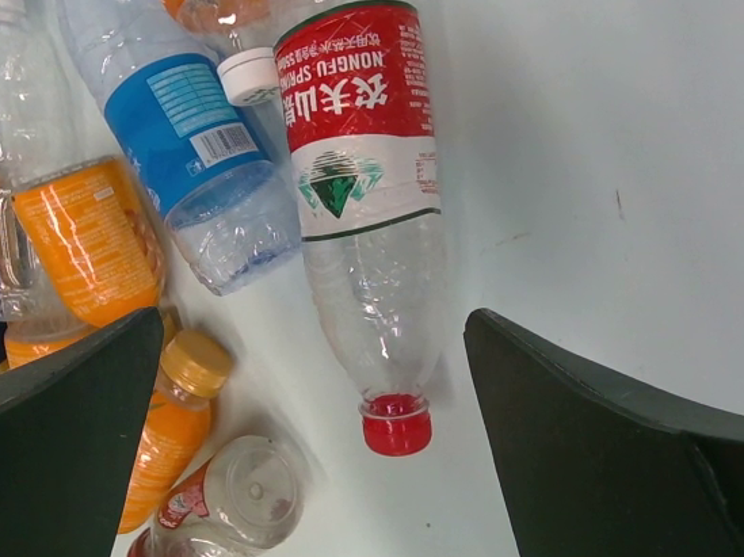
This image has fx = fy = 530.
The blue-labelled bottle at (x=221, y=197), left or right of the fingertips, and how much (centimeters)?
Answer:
4.2 cm left
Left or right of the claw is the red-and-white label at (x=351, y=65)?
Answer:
right
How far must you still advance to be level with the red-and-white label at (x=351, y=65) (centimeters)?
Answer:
9.9 cm
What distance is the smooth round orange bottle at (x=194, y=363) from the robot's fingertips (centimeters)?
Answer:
16.1 cm
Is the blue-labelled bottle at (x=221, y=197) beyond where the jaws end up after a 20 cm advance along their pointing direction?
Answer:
no
